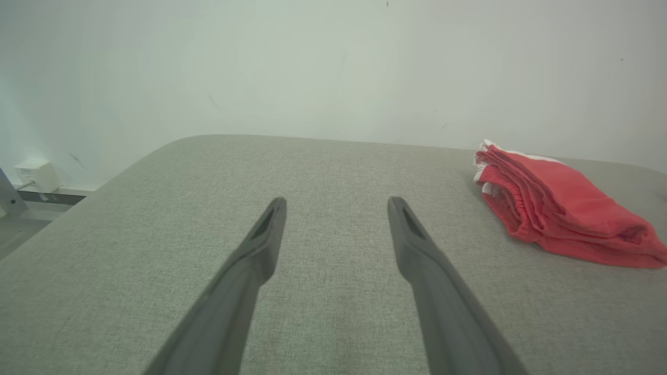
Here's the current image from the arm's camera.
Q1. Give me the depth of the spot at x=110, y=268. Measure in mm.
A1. 221 mm

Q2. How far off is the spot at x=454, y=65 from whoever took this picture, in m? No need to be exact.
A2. 0.58 m

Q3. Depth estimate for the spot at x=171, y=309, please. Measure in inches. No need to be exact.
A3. 8 in

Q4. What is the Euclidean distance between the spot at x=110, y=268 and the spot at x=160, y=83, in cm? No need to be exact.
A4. 57 cm

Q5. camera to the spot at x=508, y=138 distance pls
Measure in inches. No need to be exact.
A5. 26 in

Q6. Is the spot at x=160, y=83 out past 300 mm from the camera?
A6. yes

